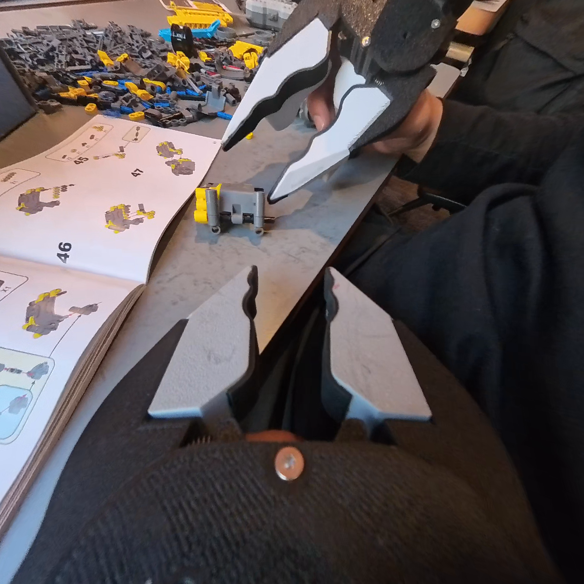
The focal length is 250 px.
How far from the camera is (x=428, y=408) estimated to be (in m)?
0.064

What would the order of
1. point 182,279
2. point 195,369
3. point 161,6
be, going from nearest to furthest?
point 195,369
point 182,279
point 161,6

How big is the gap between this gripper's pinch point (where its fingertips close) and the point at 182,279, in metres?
0.073

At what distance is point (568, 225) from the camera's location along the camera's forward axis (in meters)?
0.113

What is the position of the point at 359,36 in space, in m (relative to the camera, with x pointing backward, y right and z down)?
(-0.159, 0.044, -0.166)

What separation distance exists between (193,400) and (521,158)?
371 mm

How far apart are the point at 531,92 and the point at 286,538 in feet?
3.776

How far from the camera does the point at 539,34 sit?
0.689m

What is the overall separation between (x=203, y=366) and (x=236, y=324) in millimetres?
20

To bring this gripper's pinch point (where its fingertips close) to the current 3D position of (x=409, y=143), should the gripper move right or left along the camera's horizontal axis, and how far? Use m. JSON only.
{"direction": "right", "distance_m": 0.118}

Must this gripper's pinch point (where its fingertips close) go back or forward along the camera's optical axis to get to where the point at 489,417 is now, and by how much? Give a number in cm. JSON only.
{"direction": "back", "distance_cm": 5.3}

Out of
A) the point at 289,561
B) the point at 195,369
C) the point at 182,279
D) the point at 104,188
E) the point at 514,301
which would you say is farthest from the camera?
the point at 104,188

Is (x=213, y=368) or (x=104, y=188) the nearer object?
(x=213, y=368)

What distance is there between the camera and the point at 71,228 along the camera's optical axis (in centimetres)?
15.4

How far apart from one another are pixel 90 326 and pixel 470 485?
15.7 cm

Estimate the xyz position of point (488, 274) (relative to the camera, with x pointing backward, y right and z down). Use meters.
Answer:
(-0.121, 0.097, -0.008)

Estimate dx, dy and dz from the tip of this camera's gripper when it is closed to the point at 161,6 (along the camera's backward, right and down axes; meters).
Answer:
(-0.303, -0.242, -0.515)

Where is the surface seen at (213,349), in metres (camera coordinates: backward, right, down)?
(-0.081, -0.026, 0.019)

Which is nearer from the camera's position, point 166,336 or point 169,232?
point 166,336

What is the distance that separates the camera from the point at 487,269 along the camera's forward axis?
123 millimetres

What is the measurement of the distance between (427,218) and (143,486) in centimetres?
152.6

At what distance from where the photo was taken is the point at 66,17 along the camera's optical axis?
1.198ft

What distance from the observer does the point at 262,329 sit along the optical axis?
0.151m

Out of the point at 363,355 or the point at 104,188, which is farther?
the point at 104,188

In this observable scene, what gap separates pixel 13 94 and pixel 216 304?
29.2 centimetres

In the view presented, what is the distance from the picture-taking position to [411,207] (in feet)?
3.843

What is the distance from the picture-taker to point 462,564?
38 millimetres
